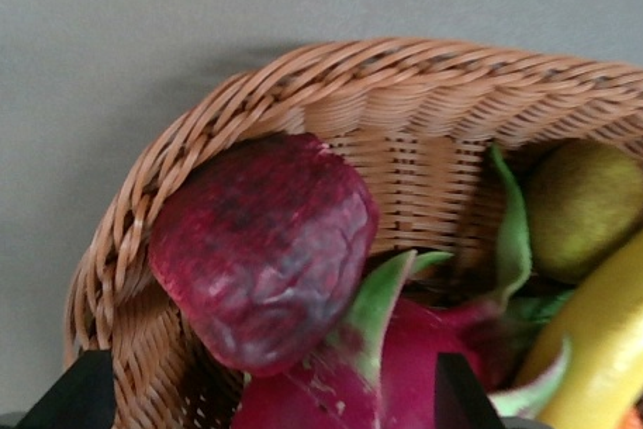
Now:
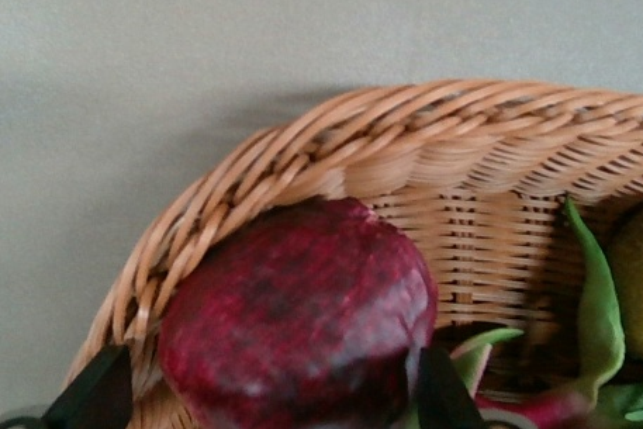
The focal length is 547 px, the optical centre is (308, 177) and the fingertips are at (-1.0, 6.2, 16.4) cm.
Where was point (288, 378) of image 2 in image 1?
[247, 272]
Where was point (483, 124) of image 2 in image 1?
[416, 74]
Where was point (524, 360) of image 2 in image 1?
[454, 280]
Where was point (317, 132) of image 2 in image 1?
[281, 78]
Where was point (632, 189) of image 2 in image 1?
[545, 135]
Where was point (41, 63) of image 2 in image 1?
[41, 15]
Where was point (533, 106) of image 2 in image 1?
[458, 60]
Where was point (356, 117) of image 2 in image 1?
[313, 66]
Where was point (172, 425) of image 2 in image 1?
[158, 326]
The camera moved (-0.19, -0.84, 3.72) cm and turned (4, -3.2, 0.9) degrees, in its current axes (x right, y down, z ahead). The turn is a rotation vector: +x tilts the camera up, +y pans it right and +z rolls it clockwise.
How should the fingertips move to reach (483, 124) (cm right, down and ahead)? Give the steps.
In image 1: (416, 74)
Lens distortion: small
Without the rotation = (416, 74) rotated by (-4, 3.2, -0.9) degrees = (445, 110)
Parallax in x = 445 - 483 = -38 px
Pixels from centre = 445 - 308 = 137 px
Depth = (focal length * move right - pixels from centre * move ahead) / parallax = (547 * (-0.19) - 137 * 3.72) / (-38) = (-103.93 - 509.64) / (-38) = -613.57 / (-38) = 16.1 cm
Right of the camera = (x - centre x) * depth / focal length = (483 - 308) * 16.1 / 547 = 5.2 cm
Down from the camera = (y - centre y) * depth / focal length = (124 - 177) * 16.1 / 547 = -1.6 cm
From the fingertips = (right, down, depth) - fingertips = (5.2, -1.6, 16.1) - (-1.0, 6.2, 16.4) = (6.2, -7.8, -0.3) cm
Between the fingers? no
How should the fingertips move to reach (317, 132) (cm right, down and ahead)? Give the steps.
In image 1: (281, 78)
Lens distortion: small
Without the rotation = (281, 78) rotated by (-4, 3.2, -0.9) degrees = (310, 117)
Parallax in y = 117 - 132 = -15 px
Pixels from centre = 117 - 177 = -60 px
Depth = (focal length * move down - pixels from centre * move ahead) / parallax = (547 * (-0.84) - (-60) * 3.72) / (-15) = (-459.48 - (-223.2)) / (-15) = -236.28 / (-15) = 15.8 cm
Right of the camera = (x - centre x) * depth / focal length = (317 - 308) * 15.8 / 547 = 0.3 cm
Down from the camera = (y - centre y) * depth / focal length = (132 - 177) * 15.8 / 547 = -1.3 cm
From the fingertips = (right, down, depth) - fingertips = (0.3, -1.3, 15.8) - (-1.0, 6.2, 16.4) = (1.3, -7.5, -0.6) cm
Between the fingers? no
